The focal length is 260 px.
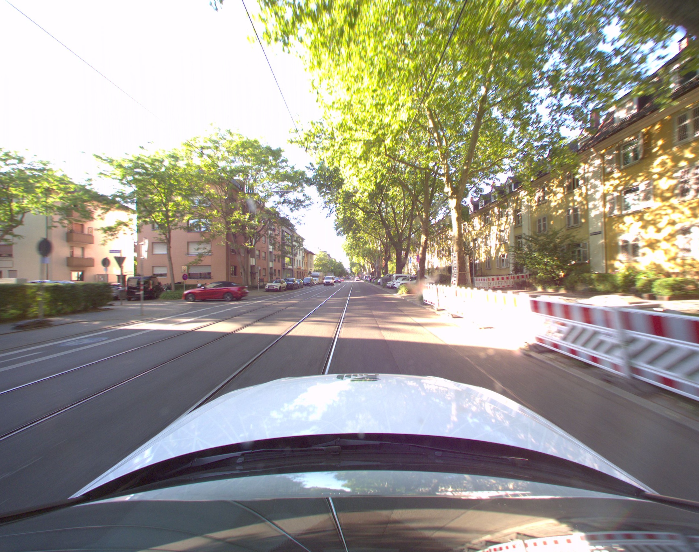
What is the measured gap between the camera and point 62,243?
29.7 metres

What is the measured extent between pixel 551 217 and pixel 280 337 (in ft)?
87.0

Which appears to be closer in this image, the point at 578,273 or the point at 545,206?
the point at 578,273

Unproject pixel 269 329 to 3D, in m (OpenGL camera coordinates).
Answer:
(-2.52, -1.62, -7.77)

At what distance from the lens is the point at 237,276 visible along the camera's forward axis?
34.6 m

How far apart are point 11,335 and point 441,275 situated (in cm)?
4682

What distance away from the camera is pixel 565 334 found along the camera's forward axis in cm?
537

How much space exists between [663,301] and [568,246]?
61.7 feet

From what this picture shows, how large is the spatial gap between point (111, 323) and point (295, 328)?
24.3 ft

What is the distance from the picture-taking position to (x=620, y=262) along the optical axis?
1690 cm

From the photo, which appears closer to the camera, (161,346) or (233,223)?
(161,346)

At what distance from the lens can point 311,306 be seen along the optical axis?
560 inches

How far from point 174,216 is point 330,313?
56.4 feet

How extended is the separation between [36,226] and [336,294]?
34741mm

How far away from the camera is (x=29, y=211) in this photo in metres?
25.1

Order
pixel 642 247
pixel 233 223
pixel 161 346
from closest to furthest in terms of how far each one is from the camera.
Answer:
pixel 161 346
pixel 642 247
pixel 233 223

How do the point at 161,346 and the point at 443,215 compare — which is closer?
the point at 161,346

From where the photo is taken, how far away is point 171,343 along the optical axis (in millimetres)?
6350

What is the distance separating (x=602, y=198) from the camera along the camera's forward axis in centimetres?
1798

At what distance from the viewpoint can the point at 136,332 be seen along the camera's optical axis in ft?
25.9

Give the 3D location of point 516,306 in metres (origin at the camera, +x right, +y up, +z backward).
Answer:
(3.78, -0.75, -6.10)

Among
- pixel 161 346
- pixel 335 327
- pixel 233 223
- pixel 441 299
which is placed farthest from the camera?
pixel 233 223

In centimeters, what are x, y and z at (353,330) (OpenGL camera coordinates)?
(-2, -156, -744)
